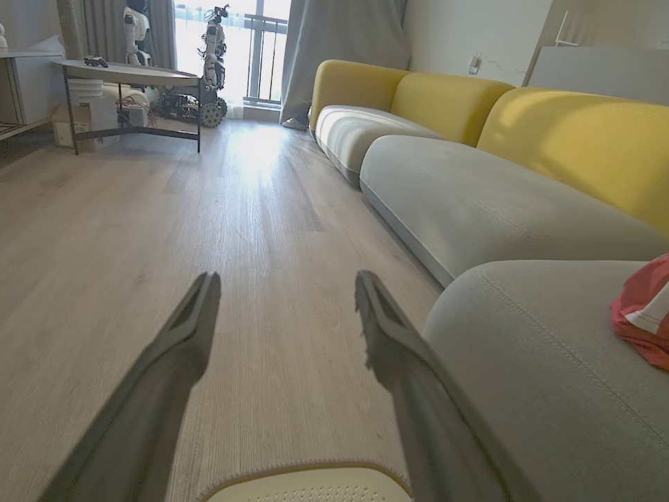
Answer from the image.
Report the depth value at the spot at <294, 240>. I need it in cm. About 129.8 centimetres.
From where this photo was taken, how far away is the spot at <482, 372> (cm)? About 55.5 centimetres.
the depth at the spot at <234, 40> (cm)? About 324.7 centimetres.
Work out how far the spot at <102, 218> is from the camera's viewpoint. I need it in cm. About 118.3 centimetres.
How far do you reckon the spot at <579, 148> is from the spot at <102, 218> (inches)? About 70.5 inches.
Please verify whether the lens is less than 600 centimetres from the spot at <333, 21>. Yes.
